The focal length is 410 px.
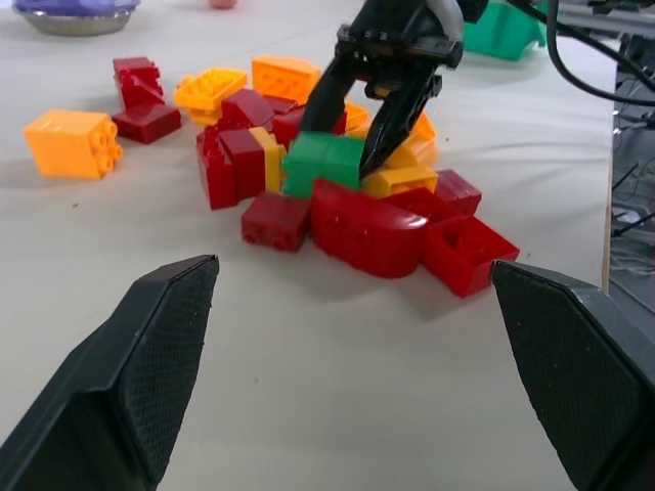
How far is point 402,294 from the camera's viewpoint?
20.6 cm

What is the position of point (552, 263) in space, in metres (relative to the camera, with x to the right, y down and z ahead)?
(0.131, 0.010, 0.234)

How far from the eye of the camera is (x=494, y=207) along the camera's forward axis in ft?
0.897

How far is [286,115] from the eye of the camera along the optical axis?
275 millimetres

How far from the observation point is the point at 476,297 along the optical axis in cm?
20.6

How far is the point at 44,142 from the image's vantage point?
0.245 metres

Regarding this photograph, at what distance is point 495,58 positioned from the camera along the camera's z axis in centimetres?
54.0

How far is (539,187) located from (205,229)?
238 mm

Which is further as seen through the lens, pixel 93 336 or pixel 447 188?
pixel 447 188

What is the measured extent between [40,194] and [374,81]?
221mm

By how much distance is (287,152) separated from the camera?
0.820ft

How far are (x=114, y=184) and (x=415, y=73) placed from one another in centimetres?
20.0

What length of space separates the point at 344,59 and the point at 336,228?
124mm

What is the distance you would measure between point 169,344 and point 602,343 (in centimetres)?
7.2

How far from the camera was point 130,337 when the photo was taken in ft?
0.205

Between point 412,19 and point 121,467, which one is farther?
point 412,19

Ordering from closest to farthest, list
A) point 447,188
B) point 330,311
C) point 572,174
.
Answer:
1. point 330,311
2. point 447,188
3. point 572,174

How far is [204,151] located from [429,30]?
0.151m

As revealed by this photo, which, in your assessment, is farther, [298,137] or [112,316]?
[298,137]

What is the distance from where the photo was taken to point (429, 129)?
0.292 metres

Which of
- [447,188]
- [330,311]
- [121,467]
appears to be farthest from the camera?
[447,188]

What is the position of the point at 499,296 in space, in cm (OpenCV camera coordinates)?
(4.2, 1.2, 9.8)

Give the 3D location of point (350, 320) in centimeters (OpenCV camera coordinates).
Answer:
(1.1, 3.5, 19.0)
